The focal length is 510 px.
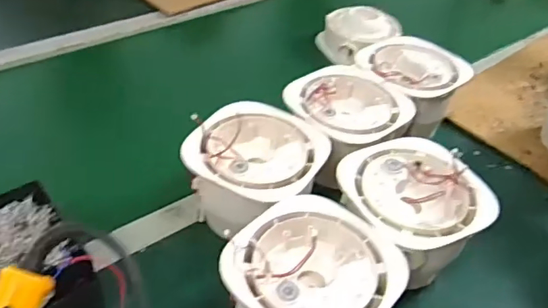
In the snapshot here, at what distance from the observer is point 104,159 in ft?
3.339

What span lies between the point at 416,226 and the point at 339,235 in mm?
77

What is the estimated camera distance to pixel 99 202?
989 mm

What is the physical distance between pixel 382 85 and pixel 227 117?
0.216 meters

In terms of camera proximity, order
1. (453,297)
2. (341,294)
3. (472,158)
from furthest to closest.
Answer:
(472,158) → (453,297) → (341,294)

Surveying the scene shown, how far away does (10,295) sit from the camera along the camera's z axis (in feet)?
0.981

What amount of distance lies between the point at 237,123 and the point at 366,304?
247 mm

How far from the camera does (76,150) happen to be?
99.6 cm

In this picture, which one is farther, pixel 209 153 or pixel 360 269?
pixel 209 153

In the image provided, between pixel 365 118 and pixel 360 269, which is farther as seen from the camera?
pixel 365 118

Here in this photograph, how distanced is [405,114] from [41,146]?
694mm

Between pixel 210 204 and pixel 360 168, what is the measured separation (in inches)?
6.49

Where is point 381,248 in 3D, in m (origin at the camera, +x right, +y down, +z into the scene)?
(0.096, 0.085, 0.456)

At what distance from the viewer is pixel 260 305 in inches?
15.88

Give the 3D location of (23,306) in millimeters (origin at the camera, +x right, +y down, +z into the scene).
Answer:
(-149, 91, 302)

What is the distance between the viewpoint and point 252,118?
57.6cm

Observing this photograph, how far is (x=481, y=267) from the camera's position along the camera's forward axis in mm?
574

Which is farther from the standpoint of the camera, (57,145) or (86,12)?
(86,12)

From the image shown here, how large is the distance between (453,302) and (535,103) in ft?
1.456

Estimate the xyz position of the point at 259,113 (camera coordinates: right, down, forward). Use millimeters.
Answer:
(-17, -47, 582)

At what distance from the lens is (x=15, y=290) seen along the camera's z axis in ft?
0.984

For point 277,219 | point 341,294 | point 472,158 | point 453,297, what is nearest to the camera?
point 341,294

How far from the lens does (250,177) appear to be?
0.515 metres
